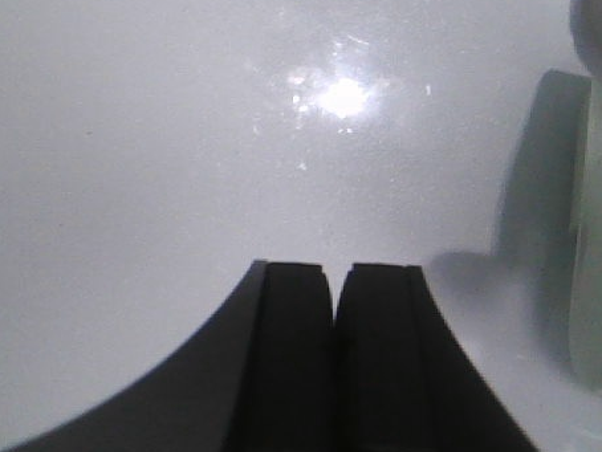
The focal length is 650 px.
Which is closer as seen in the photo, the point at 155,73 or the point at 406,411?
the point at 406,411

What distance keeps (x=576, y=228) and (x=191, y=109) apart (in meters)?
0.23

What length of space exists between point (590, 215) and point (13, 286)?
0.28 m

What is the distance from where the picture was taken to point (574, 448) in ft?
1.11

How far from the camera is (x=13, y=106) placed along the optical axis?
0.38 meters

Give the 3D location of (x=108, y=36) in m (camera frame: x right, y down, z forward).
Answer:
(-0.117, -0.116, 0.396)

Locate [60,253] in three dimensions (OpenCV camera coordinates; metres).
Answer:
(-0.126, 0.014, 0.355)

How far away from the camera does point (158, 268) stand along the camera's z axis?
0.36m

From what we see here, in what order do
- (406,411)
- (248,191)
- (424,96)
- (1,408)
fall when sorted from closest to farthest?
(406,411), (1,408), (248,191), (424,96)

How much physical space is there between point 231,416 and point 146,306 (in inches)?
11.22

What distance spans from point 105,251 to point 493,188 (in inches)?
8.71

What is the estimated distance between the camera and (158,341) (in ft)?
1.13

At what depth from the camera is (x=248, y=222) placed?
365 millimetres

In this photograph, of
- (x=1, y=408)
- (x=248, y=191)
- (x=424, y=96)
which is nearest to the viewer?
(x=1, y=408)

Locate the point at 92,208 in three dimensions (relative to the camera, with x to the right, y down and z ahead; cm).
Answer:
(-11.3, -1.0, 36.2)

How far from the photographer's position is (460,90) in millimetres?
397

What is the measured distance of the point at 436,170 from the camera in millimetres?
380

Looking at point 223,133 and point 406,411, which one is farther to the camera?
point 223,133

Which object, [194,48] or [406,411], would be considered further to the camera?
[194,48]

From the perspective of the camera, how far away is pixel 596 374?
0.851 feet

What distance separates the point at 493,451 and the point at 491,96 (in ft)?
1.17

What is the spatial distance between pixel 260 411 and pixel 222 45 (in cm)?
34.7

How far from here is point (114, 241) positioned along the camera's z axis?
358 millimetres
